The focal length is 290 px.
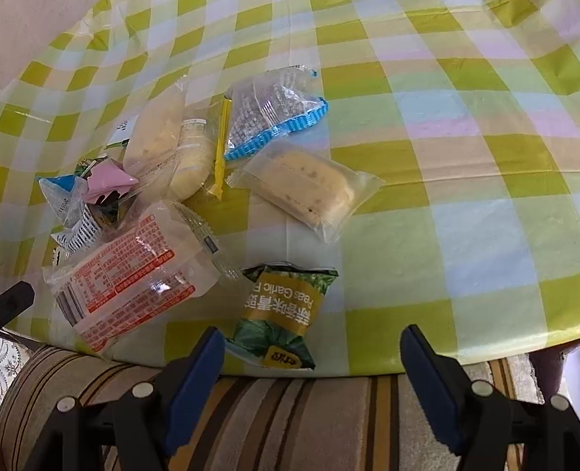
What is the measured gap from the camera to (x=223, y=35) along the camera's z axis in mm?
347

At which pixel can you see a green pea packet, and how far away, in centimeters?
(284, 314), 13.3 centimeters

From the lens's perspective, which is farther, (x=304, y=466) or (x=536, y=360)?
(x=536, y=360)

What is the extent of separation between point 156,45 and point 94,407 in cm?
53.3

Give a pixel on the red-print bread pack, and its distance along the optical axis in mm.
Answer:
(134, 272), 132 mm

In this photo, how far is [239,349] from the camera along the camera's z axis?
0.451ft

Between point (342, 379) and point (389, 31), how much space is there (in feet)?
1.095

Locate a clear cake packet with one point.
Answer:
(310, 181)

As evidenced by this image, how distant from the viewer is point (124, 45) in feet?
1.316

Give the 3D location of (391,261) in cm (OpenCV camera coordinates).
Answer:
(5.4, 1.3, 14.9)

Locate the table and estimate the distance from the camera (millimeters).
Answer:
(505, 134), 163 millimeters

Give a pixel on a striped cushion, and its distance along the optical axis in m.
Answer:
(295, 443), 0.099 m

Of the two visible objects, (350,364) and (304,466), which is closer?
(304,466)

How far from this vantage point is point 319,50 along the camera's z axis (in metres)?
0.266

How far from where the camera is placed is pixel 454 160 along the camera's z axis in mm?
165

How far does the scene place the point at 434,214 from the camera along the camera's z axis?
0.154 meters

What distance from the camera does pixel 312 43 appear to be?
276mm

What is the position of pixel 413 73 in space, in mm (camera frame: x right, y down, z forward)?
(105, -146, 214)

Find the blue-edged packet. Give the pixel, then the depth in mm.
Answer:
(272, 110), 181 mm

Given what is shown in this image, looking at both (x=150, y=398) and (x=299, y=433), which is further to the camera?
(x=299, y=433)

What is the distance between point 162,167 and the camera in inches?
6.75

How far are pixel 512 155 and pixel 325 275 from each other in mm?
157

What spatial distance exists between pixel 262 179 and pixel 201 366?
11.5cm
